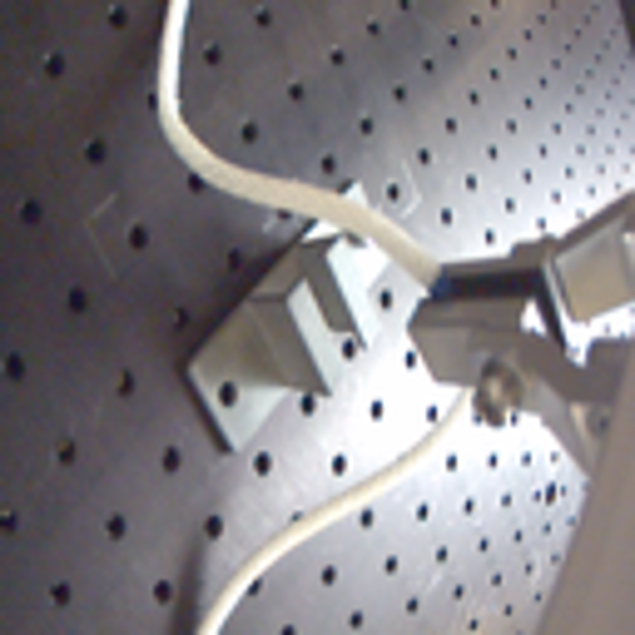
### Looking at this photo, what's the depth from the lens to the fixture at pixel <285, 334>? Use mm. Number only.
168

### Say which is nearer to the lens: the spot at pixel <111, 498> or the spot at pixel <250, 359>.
spot at pixel <111, 498>

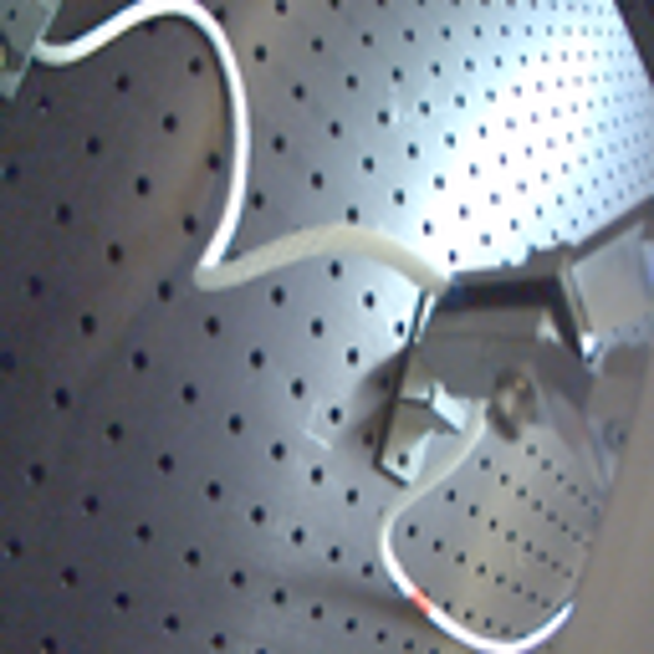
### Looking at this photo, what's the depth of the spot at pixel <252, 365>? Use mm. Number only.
255

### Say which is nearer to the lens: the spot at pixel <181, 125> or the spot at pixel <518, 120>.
spot at pixel <181, 125>

